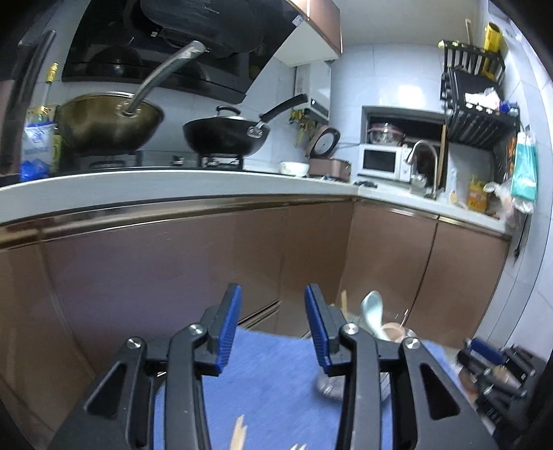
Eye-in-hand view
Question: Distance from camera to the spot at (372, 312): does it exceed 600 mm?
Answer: no

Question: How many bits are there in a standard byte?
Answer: Eight bits

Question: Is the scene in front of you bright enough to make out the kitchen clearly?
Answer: Yes, the kitchen is well lit and easy to make out.

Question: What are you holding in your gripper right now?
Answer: Nothing

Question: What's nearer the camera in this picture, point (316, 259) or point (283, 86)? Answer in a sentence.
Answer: Checking point (316, 259) against point (283, 86), the one with less depth is point (316, 259).

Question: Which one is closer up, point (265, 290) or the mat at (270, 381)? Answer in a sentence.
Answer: Of point (265, 290) and the mat at (270, 381), the one in front from the camera's view is the mat at (270, 381).

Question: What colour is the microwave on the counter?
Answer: White

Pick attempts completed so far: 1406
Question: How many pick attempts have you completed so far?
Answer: 1406 pick attempts

